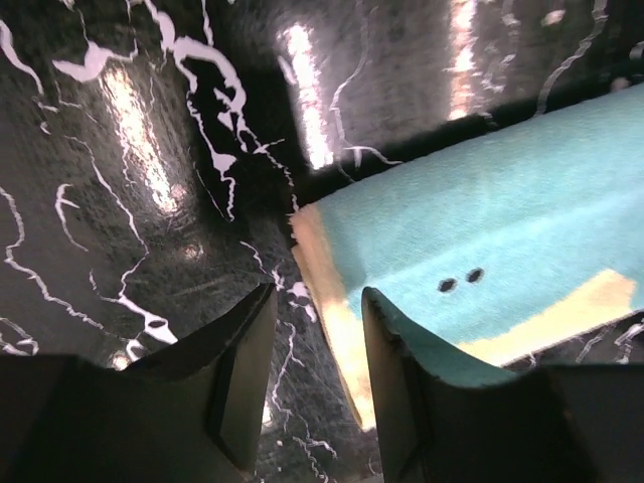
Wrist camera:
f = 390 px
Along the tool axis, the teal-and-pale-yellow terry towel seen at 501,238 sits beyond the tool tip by 0.027 metres.
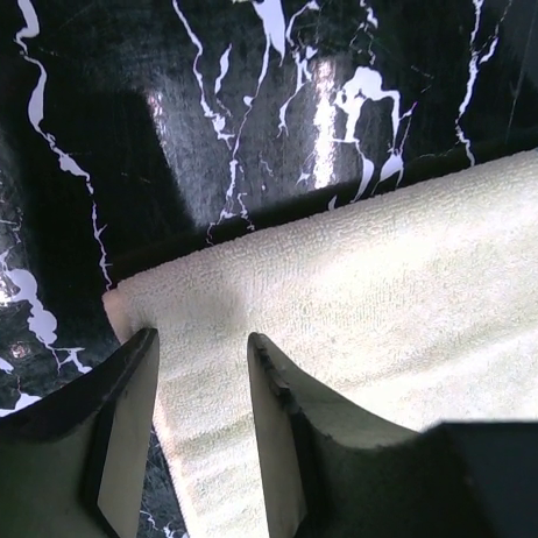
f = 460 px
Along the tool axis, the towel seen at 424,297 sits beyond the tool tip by 0.031 metres.
